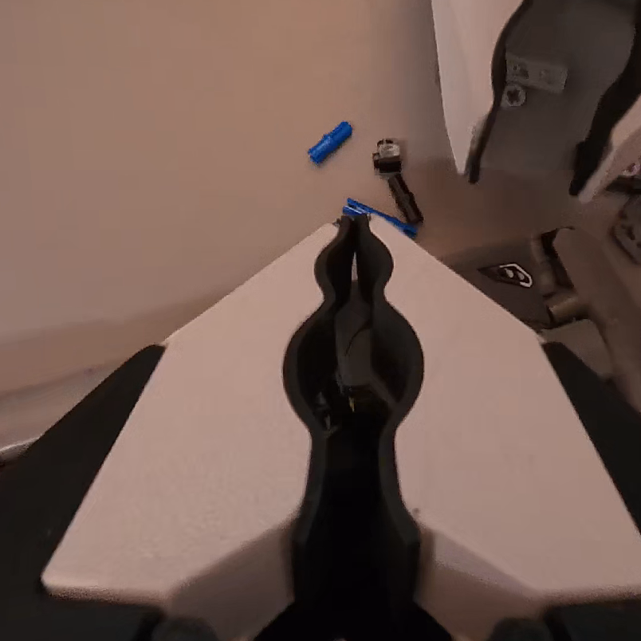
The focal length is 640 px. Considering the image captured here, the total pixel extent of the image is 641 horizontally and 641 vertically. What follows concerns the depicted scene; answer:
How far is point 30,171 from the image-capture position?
8.09 inches

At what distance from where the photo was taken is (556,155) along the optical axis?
0.195 metres

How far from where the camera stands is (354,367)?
6.04 inches

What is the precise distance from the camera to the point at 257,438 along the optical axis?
81 mm

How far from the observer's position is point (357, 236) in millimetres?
130

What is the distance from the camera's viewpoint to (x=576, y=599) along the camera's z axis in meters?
0.063

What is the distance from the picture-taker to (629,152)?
14.5 centimetres

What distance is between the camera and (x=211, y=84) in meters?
0.203
